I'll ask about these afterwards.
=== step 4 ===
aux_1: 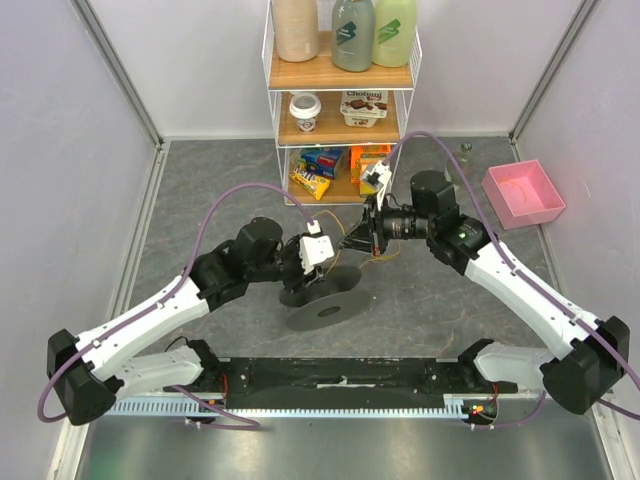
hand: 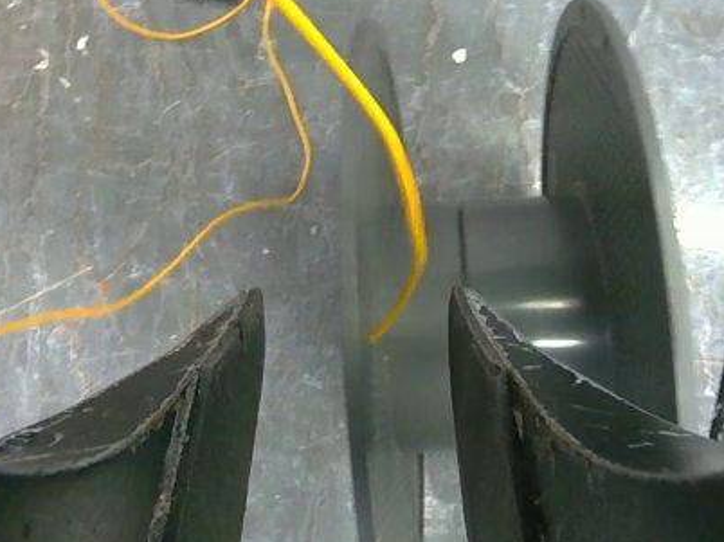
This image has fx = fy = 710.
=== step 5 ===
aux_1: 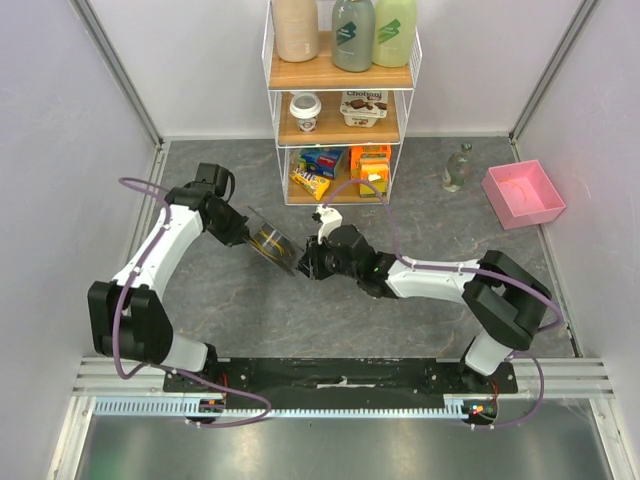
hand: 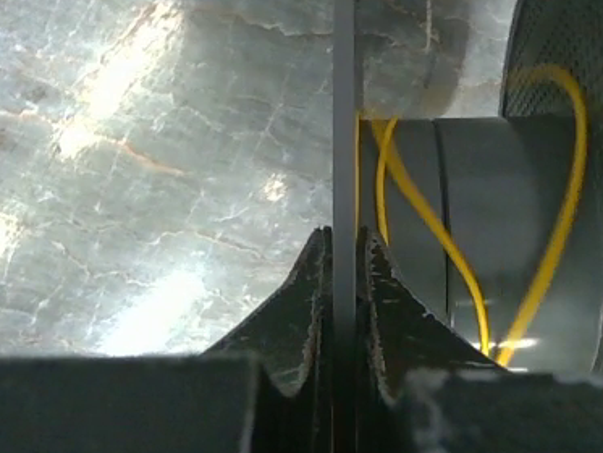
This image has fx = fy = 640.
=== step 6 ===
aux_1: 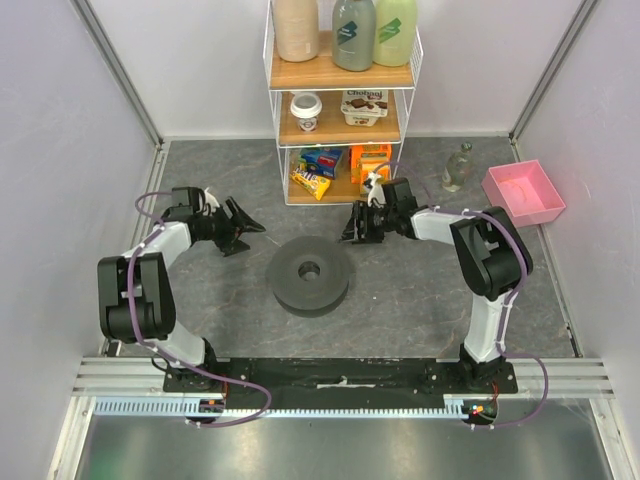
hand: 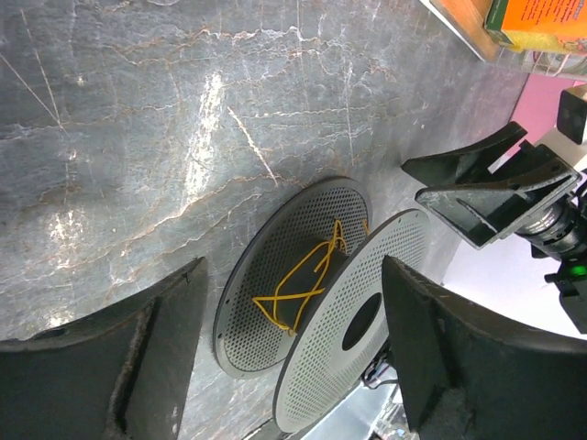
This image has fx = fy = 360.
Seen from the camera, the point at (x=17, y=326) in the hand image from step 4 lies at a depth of 37 cm.
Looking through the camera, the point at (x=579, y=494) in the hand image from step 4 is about 6 cm away.
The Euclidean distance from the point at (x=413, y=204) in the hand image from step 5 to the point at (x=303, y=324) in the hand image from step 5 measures 8 cm.
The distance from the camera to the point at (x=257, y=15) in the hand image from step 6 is 17 cm.
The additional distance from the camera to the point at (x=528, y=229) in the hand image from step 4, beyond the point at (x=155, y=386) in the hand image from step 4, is 10 cm.
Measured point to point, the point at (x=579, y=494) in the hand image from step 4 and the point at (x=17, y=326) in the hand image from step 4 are 36 cm apart.
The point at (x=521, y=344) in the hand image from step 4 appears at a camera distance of 11 cm.
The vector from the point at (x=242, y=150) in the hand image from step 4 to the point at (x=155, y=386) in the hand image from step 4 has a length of 27 cm.
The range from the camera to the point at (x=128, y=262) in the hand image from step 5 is 30 cm.
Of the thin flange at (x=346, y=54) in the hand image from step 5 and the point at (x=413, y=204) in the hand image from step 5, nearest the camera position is the thin flange at (x=346, y=54) in the hand image from step 5.
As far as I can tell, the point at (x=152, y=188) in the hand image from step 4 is 36 cm from the camera.
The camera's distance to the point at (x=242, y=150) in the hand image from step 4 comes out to 36 cm.
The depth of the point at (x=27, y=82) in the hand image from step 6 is 12 cm.
